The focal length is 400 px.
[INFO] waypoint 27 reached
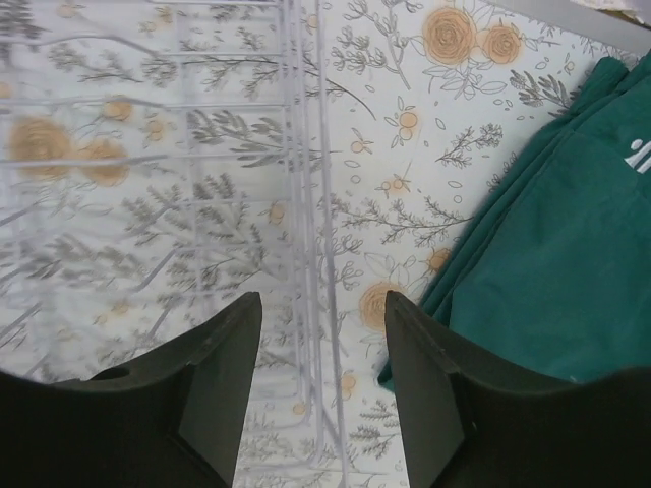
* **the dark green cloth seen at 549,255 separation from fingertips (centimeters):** 20.5
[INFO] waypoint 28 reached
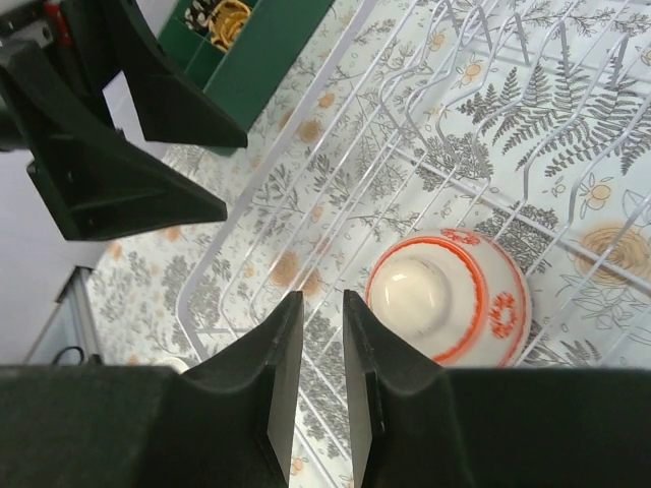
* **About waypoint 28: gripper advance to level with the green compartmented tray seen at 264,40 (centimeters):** 40.9
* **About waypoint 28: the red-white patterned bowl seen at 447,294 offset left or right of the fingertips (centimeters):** right: 7.1
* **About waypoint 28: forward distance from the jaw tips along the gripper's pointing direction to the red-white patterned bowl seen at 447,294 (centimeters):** 4.6
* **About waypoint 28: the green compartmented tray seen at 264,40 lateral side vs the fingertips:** left
